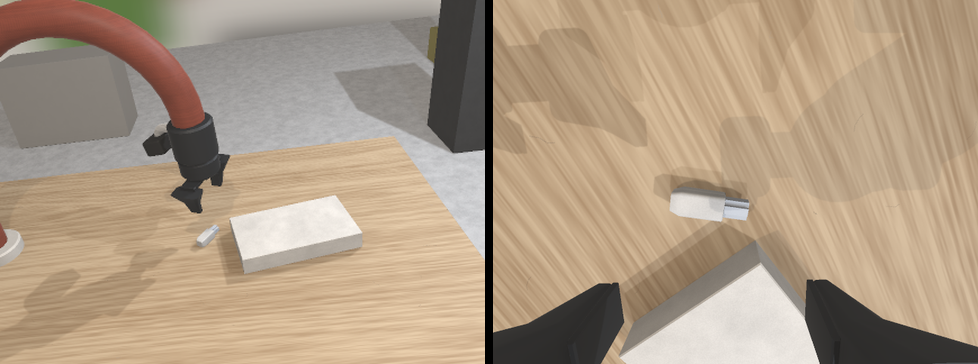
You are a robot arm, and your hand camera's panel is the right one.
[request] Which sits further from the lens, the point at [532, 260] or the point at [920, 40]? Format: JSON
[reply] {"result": "point at [532, 260]"}
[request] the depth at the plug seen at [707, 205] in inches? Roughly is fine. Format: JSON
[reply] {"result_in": 6}
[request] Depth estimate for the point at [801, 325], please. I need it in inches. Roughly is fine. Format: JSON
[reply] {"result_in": 6}
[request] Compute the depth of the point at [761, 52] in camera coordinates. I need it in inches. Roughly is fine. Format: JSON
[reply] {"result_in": 6}
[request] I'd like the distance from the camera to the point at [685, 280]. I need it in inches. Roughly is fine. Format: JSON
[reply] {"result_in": 7}
